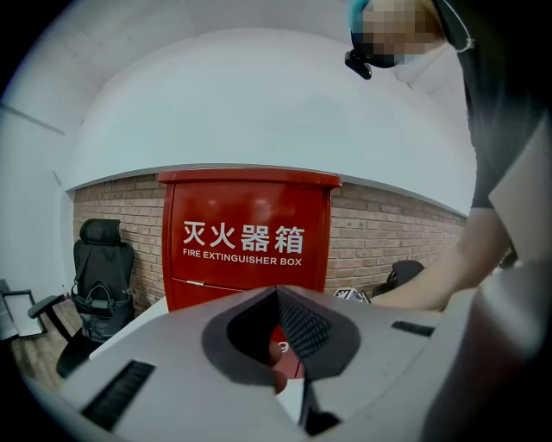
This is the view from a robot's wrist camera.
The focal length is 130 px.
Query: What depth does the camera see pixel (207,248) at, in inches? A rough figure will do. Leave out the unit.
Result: 9
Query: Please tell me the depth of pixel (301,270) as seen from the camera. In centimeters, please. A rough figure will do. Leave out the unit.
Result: 22
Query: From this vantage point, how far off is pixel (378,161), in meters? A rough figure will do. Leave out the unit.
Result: 0.58
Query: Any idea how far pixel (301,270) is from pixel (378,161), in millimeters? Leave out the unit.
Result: 767
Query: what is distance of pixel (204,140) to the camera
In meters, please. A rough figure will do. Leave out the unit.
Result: 0.50
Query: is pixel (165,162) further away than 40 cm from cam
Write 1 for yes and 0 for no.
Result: 1
